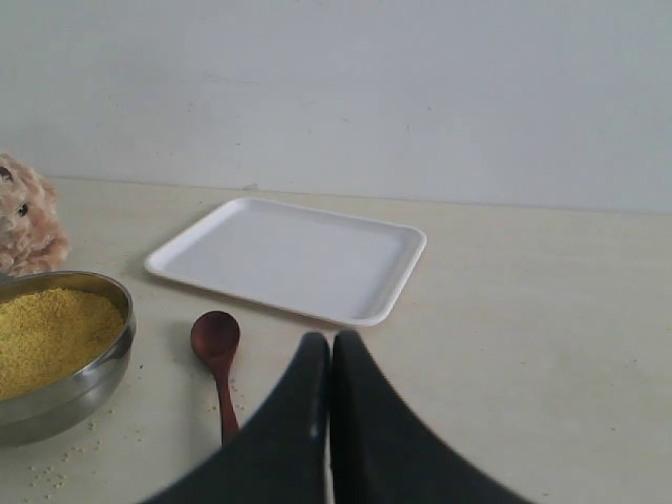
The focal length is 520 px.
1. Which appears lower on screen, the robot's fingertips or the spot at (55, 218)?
the robot's fingertips
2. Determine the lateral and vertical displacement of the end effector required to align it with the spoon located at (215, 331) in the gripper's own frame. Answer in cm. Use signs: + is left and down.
[9.4, 15.6]
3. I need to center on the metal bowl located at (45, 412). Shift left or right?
left
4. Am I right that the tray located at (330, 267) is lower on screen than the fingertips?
no
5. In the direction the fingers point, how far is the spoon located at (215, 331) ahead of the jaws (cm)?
27.3
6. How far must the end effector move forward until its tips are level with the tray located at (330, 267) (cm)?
38.6
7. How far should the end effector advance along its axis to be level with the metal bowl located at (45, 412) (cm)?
15.5
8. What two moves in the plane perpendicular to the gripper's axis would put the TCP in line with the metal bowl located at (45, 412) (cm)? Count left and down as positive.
[17.0, 13.8]
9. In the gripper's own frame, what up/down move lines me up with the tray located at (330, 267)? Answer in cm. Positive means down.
15.0
